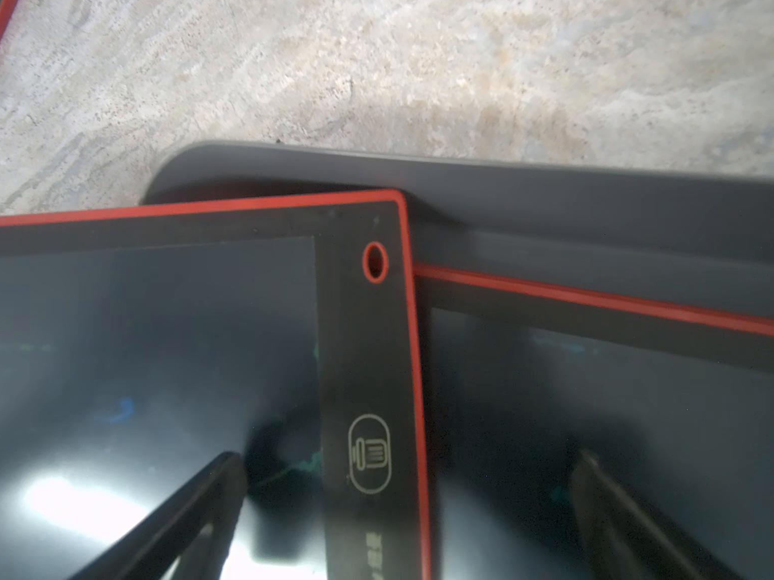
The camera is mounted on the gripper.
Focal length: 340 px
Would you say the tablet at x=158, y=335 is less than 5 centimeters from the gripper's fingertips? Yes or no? No.
